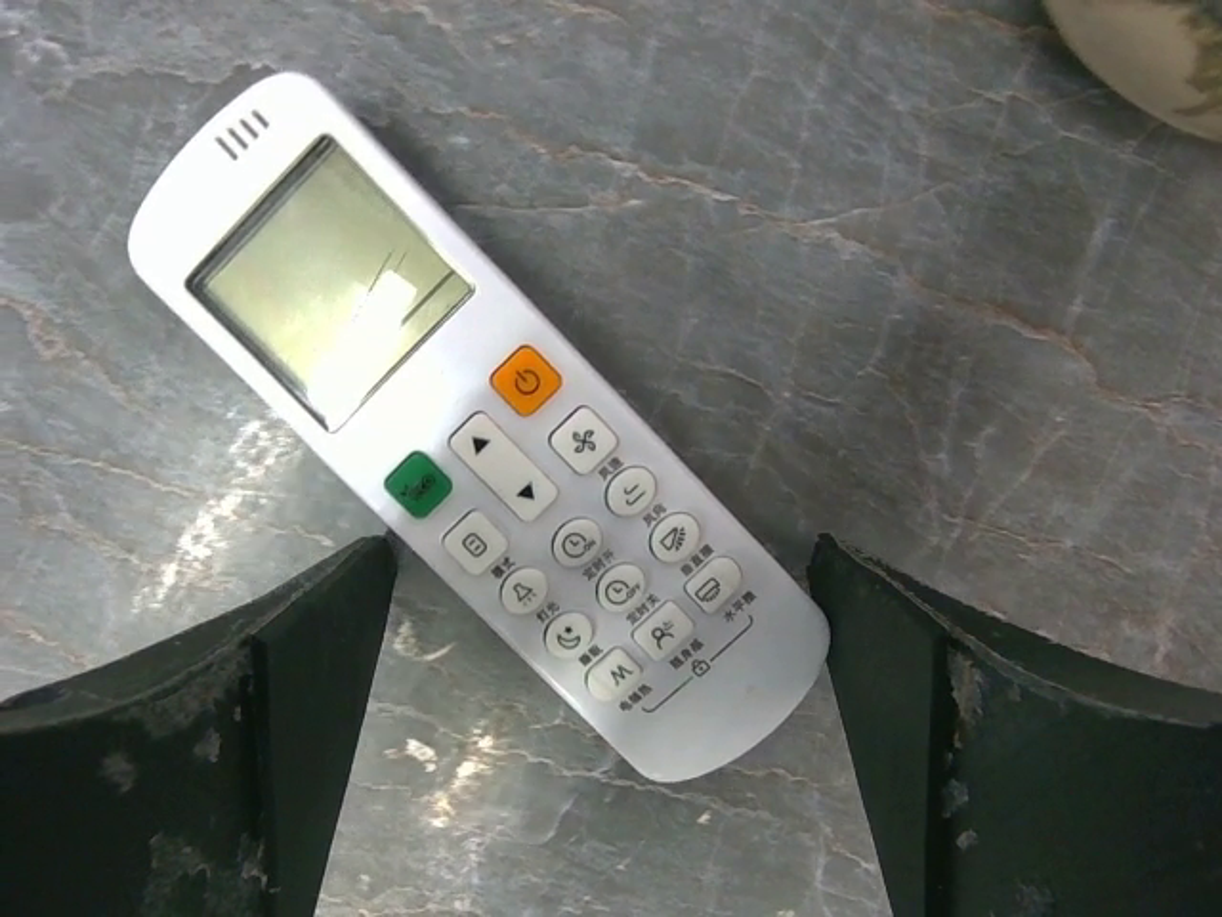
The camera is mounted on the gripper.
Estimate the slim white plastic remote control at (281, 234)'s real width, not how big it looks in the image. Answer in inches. ~1.7in
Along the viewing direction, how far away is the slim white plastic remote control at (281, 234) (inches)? ~5.0in
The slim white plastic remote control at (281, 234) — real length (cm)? ~14.4cm
